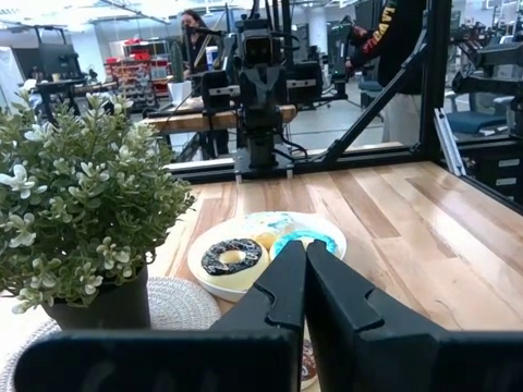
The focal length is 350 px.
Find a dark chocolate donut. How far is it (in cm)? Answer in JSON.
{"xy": [216, 268], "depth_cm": 38.8}
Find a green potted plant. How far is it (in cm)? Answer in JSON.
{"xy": [59, 205], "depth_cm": 21.4}
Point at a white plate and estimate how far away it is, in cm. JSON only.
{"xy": [235, 228], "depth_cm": 50.9}
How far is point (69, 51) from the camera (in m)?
3.634
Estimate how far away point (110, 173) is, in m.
0.228
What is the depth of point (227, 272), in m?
0.382
